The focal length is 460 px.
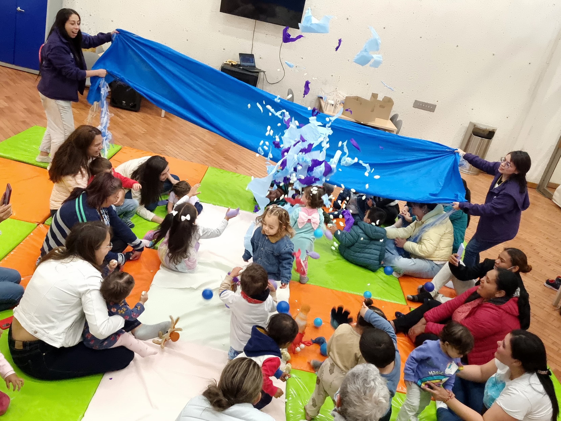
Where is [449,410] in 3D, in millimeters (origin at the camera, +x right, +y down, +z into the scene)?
(896, 1057, 2434)

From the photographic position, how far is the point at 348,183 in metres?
3.78

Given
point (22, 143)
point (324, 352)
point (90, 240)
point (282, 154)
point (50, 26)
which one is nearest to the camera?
point (90, 240)

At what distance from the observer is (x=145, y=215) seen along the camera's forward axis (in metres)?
3.54

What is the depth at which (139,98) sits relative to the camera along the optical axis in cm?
596

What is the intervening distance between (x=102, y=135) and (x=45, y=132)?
58 cm

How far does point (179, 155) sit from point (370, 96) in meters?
3.13

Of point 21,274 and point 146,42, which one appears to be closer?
point 21,274

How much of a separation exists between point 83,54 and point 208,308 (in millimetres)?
3403

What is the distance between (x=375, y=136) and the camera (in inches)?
152

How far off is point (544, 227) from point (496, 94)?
85.4 inches

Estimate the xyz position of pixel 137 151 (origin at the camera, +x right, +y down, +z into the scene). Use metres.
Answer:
(-1.44, -0.59, 4.62)

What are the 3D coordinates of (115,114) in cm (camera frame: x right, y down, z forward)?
(-207, -121, 575)

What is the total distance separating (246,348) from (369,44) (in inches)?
84.2

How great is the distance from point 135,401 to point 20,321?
2.10 ft

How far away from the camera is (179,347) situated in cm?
254

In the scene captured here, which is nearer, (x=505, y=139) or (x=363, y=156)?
(x=363, y=156)

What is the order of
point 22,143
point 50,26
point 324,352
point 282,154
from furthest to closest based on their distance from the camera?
point 50,26, point 22,143, point 282,154, point 324,352

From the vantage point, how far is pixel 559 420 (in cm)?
257

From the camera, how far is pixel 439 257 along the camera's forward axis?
3664 millimetres

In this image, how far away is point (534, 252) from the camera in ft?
15.5

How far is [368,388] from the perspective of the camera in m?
1.71

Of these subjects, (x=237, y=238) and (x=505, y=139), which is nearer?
(x=237, y=238)
